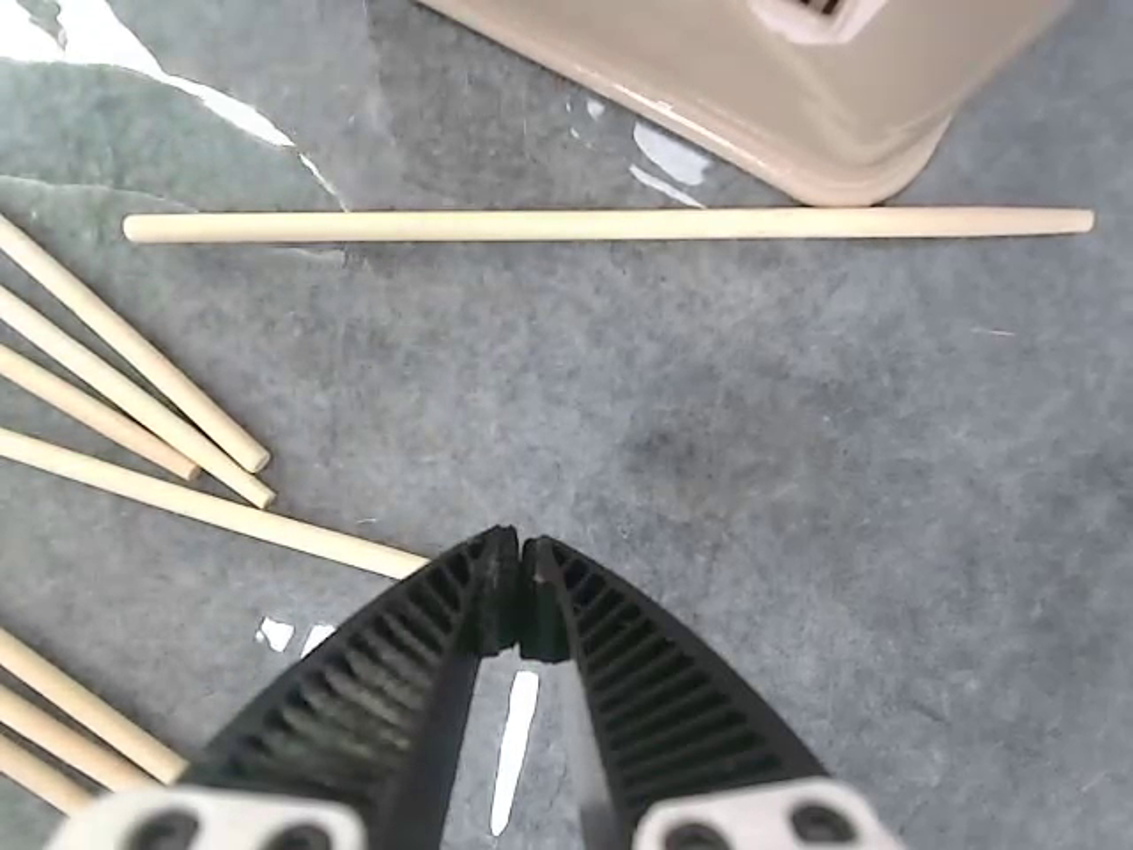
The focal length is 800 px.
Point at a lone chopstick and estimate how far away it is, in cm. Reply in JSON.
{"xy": [602, 224], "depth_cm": 16.5}
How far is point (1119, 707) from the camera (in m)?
0.15
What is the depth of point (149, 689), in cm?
17.8
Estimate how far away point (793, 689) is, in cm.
16.3
